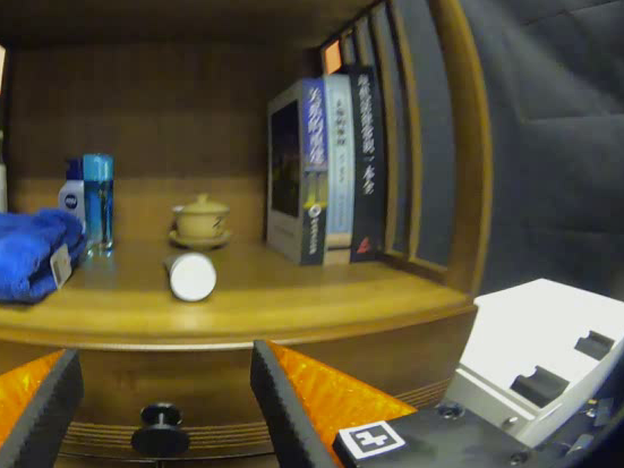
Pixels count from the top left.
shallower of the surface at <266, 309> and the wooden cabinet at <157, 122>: the surface at <266, 309>
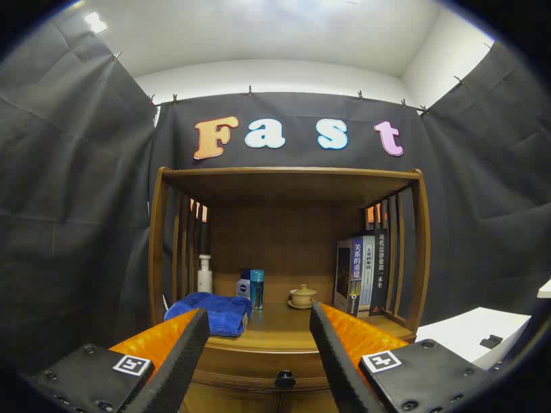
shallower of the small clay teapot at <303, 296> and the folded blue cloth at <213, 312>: the folded blue cloth
